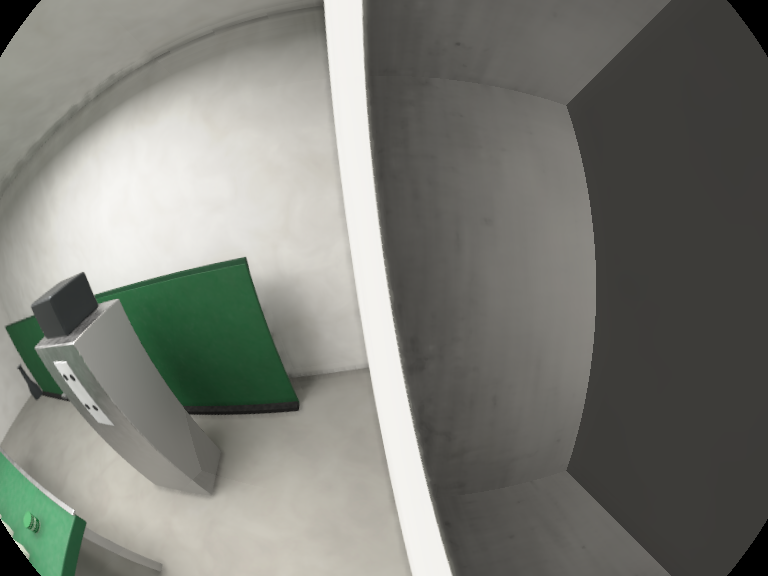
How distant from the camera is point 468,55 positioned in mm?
113

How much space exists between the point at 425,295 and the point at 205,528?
214.4cm

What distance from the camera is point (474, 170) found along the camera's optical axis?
152 mm

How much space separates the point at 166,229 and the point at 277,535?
2277mm

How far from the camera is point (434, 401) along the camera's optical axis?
1.165ft

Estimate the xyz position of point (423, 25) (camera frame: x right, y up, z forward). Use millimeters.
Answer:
(34, 223, 150)

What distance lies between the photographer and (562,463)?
0.092m

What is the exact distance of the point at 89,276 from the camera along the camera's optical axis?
1.517m

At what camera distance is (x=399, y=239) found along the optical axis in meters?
0.439

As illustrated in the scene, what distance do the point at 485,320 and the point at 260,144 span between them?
1.848 m

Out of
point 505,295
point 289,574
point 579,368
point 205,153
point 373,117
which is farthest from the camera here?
point 205,153

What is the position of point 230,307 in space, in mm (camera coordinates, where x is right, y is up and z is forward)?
(-1017, -129, 1590)

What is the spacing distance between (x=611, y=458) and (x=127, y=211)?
8.650 ft

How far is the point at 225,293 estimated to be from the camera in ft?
5.055

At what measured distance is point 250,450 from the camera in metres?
1.650

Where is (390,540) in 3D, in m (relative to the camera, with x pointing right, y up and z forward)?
(0.037, -1.455, 1.074)

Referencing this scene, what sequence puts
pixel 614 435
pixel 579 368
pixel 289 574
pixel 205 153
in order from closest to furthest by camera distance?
pixel 614 435
pixel 579 368
pixel 289 574
pixel 205 153

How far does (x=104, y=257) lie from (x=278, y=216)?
1.844 meters

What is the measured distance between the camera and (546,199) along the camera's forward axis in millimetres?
95

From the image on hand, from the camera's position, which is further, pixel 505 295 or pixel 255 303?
pixel 255 303

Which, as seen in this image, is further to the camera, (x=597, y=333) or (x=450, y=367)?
(x=450, y=367)

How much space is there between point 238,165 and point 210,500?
7.769ft

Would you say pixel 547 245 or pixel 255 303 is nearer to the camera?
pixel 547 245
